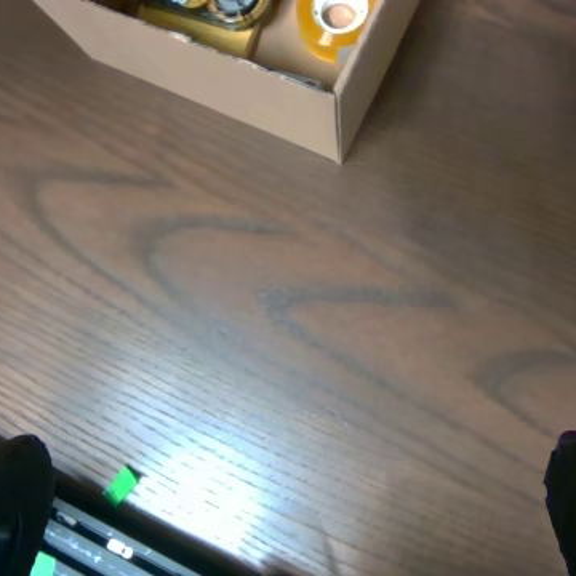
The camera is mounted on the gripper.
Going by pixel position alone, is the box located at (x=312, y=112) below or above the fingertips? above
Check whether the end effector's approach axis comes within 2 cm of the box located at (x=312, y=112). no
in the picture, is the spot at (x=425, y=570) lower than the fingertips yes
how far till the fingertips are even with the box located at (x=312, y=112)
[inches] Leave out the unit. 8.2
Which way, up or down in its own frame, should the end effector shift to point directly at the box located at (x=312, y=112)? up
